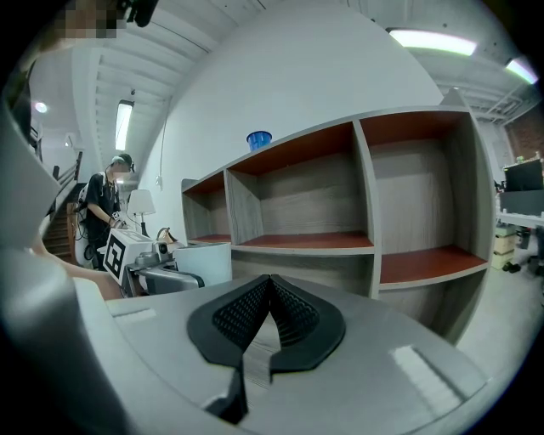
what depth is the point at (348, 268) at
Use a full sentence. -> Measured from the camera, the point at (348, 268) is 29.7 centimetres away.
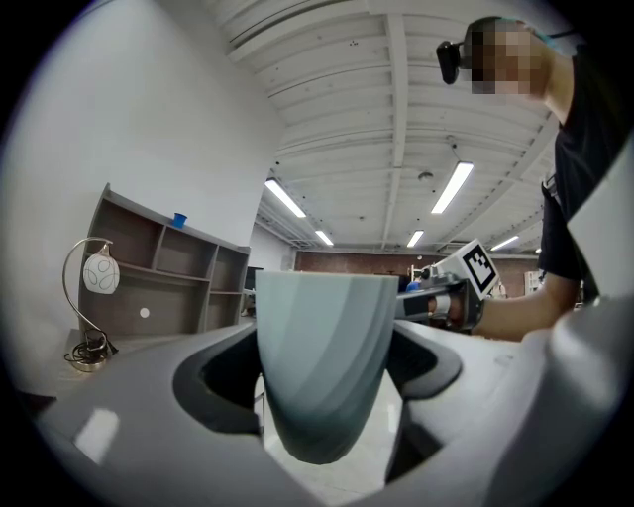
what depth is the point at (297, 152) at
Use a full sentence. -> Measured from the camera, the point at (297, 152) is 194.7 centimetres away.
